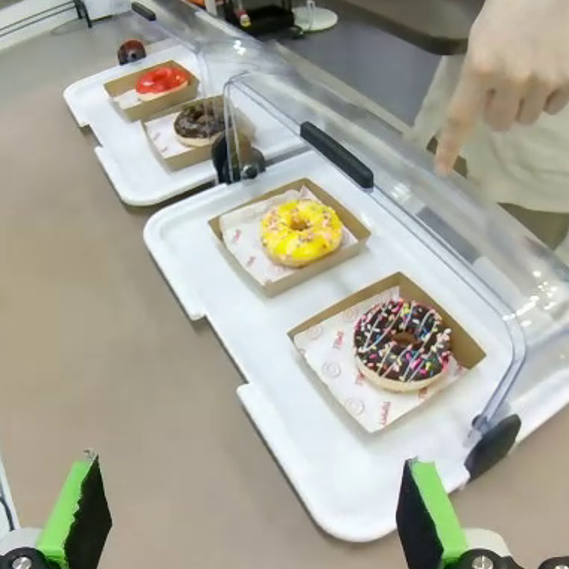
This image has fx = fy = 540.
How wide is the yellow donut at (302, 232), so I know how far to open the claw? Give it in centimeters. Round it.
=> about 9 centimeters
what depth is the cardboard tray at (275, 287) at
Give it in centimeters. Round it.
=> about 58 centimeters
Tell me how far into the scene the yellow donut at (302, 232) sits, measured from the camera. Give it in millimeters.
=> about 601 millimeters
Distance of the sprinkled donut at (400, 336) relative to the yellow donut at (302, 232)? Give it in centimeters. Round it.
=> about 17 centimeters
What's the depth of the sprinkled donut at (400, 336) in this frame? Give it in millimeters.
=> about 503 millimeters
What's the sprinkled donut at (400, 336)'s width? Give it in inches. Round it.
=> about 4 inches
